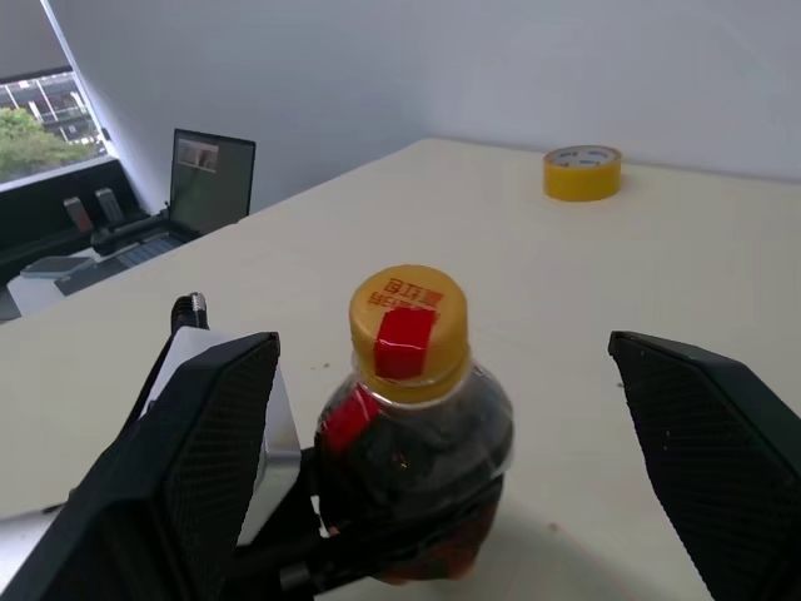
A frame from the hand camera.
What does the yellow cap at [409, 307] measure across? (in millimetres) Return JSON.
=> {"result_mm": 26}
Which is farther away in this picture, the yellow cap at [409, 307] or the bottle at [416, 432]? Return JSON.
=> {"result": "bottle"}
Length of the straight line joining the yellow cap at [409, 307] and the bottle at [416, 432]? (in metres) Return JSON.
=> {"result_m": 0.040}
